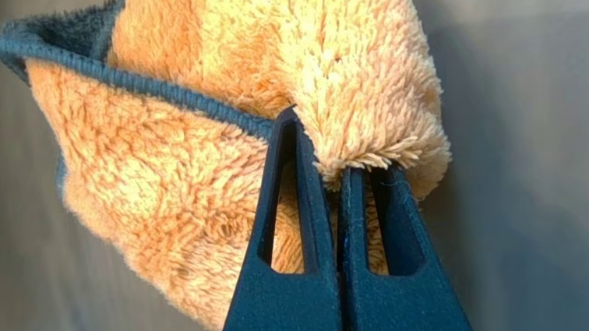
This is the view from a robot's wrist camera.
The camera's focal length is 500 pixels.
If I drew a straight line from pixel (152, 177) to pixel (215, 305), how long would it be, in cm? 3.9 centimeters or so.
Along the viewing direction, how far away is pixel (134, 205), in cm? The camera is 13.5 centimeters from pixel (134, 205).
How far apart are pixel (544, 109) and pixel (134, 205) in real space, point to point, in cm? Approximately 10.3 centimeters.
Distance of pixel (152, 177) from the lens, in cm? Approximately 13.2 centimeters.
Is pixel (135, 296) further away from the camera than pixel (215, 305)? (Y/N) Y
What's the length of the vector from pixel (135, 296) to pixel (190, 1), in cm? They're about 13.0 centimeters apart.
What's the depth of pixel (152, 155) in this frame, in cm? It's roughly 13.1 centimeters from the lens.
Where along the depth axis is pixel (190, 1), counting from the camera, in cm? Approximately 12.0 centimeters.
